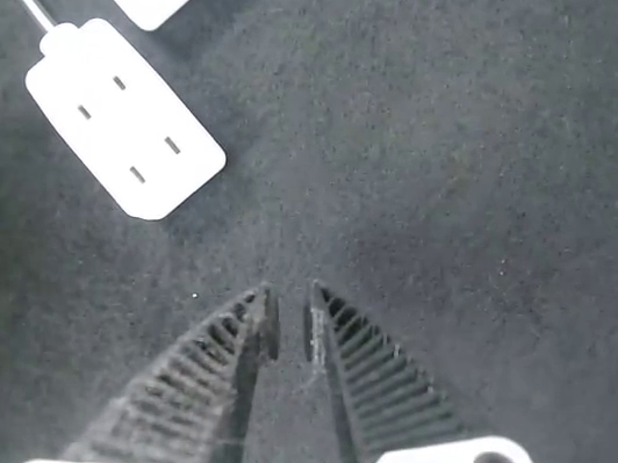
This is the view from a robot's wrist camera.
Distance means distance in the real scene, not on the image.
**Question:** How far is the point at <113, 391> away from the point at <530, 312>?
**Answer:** 129 mm.

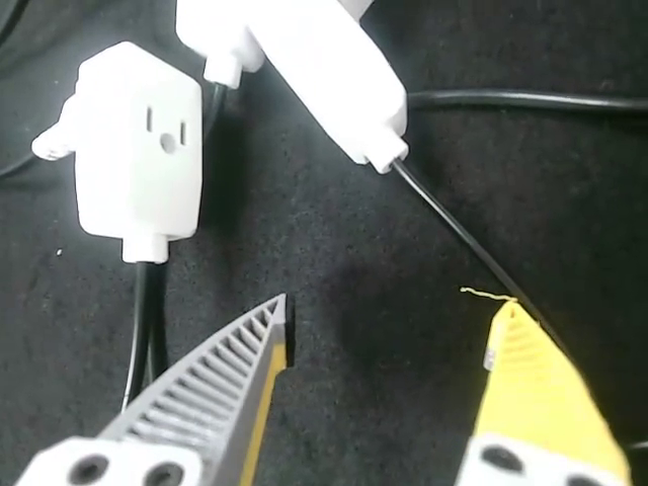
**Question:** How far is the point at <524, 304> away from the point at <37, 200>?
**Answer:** 168 mm.

